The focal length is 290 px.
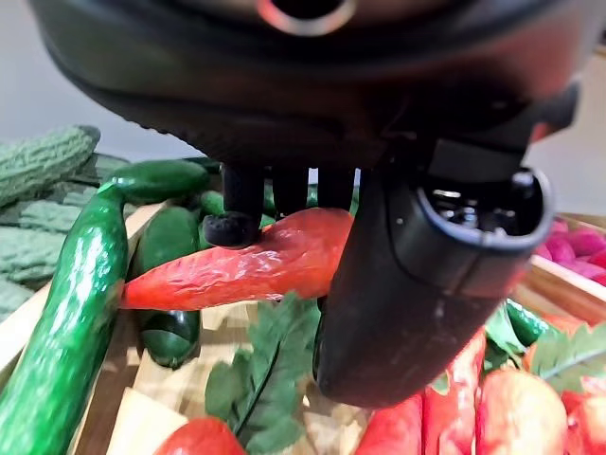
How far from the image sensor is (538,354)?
0.17 m

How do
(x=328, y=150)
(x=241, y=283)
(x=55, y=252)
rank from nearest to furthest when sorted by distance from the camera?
(x=328, y=150) < (x=241, y=283) < (x=55, y=252)

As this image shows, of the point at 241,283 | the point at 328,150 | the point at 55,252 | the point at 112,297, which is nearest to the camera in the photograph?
the point at 328,150

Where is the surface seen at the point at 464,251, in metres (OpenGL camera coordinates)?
(0.026, -0.002, -0.051)

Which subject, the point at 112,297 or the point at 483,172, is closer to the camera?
the point at 483,172

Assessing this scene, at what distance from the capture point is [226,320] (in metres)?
0.18

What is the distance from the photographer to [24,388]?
98mm

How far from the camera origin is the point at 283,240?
4.59 inches

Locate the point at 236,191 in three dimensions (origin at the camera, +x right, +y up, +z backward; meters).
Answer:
(-0.034, 0.019, -0.123)

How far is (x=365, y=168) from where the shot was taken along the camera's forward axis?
0.07m

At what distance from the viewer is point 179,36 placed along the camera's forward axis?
0.137 feet

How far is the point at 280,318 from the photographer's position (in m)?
0.15

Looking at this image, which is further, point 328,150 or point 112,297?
point 112,297

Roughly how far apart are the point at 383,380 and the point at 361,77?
75 mm

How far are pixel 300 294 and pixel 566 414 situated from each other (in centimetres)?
13.9

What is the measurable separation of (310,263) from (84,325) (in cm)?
9.8

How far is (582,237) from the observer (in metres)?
0.41

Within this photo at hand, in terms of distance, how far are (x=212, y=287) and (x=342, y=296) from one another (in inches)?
2.53

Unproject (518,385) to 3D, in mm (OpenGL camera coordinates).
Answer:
(93, -68, -133)

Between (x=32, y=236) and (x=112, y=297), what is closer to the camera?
(x=112, y=297)

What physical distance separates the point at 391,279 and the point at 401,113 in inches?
1.28

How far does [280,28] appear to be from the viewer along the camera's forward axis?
41 millimetres

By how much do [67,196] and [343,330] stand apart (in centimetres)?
30.5
